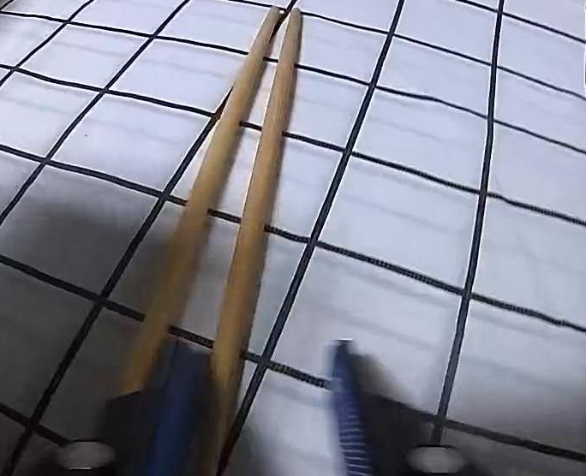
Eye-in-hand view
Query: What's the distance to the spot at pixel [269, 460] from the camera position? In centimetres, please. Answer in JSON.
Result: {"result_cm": 11.6}
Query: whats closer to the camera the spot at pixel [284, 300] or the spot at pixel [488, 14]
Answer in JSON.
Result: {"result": "spot at pixel [284, 300]"}
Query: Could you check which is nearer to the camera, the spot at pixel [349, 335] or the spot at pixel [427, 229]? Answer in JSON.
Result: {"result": "spot at pixel [349, 335]"}
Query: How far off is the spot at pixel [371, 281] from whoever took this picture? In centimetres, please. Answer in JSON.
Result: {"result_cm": 14.5}
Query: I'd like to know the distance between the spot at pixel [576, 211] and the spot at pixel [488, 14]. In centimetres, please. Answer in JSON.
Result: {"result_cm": 11.4}
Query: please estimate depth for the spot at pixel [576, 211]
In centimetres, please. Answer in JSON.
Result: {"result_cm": 16.3}
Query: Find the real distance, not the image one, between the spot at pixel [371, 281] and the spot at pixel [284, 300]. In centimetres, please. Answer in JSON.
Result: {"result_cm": 2.5}
